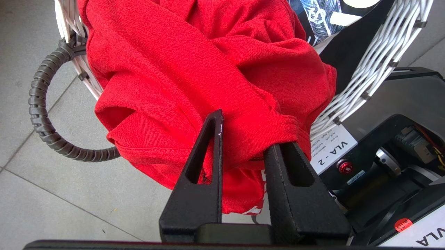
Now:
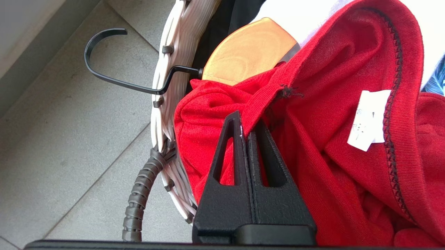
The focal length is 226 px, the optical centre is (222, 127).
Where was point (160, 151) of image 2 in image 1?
[67, 42]
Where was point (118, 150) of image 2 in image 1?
[73, 72]
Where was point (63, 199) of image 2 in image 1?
[26, 119]
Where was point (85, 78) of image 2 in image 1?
out of view
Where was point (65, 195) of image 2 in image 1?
[26, 115]
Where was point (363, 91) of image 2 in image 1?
out of view
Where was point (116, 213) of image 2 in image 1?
[80, 132]
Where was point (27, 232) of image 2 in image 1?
out of view
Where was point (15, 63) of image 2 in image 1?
out of view
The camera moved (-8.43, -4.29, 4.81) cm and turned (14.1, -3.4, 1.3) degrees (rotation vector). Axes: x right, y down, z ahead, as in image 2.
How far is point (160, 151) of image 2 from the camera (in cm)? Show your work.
Match in image 1: (67, 42)
Lens distortion: small
Without the rotation = (67, 42) rotated by (-14.1, 3.4, -1.3) degrees = (93, 106)
Shift in x = 93 - 160 = -67 px
Pixels from centre = 93 - 222 = -129 px
Depth = (focal length × move right - pixels from centre × move ahead) / shift = (226 × (-8.43) - (-129) × 4.81) / (-67) = (-1905.18 - (-620.49)) / (-67) = -1284.69 / (-67) = 19.2 cm
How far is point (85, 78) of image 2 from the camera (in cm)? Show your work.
Match in image 1: out of view, so can't triangulate
Depth by eye ≈ 50.5 cm
